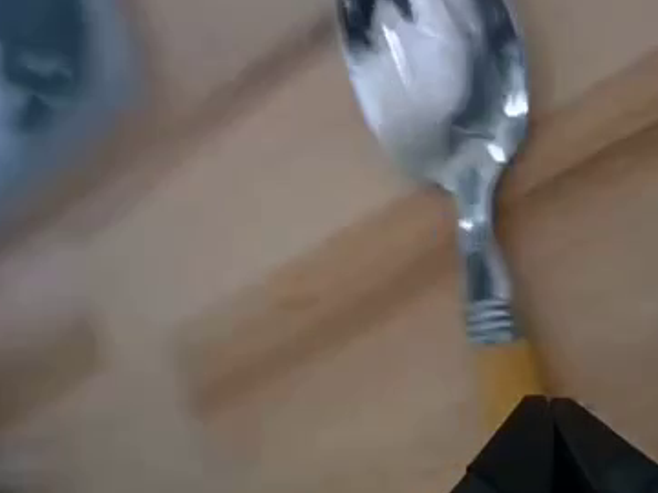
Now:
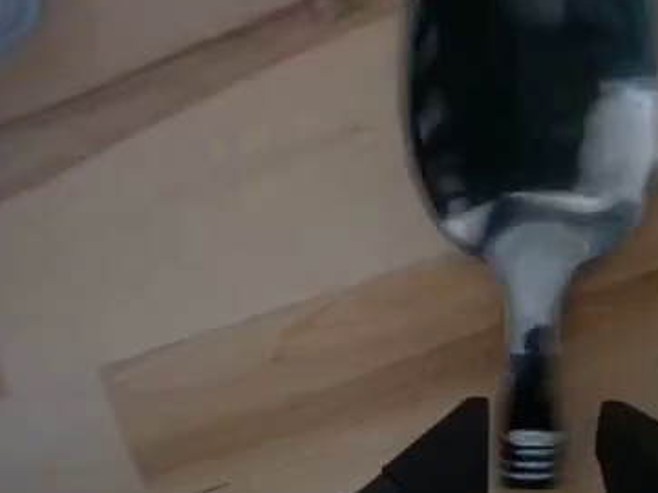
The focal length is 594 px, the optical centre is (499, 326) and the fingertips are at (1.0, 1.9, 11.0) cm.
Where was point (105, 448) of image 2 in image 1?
[172, 397]
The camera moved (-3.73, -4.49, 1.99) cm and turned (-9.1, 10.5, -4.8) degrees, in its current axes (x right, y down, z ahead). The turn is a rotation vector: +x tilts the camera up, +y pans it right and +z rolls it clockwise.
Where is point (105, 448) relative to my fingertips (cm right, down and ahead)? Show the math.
Match in image 1: (172, 397)
Lens distortion: small
Corrected for the turn = (172, 397) rotated by (9.1, -10.5, 4.8) degrees = (12, 269)
Disparity in y = 269 - 448 = -179 px
Pixels from centre = 269 - 326 = -57 px
Depth = (focal length * move down - pixels from centre * move ahead) / disparity = (594 * (-4.49) - (-57) * 1.99) / (-179) = (-2667.06 - (-113.43)) / (-179) = -2553.63 / (-179) = 14.3 cm
Right of the camera = (x - centre x) * depth / focal length = (105 - 499) * 14.3 / 594 = -9.5 cm
Down from the camera = (y - centre y) * depth / focal length = (448 - 326) * 14.3 / 594 = 2.9 cm
From the fingertips = (right, down, depth) - fingertips = (-9.5, 2.9, 14.3) - (1.0, 1.9, 11.0) = (-10.5, 1.0, 3.3) cm
Is that point where the fingertips would close? no
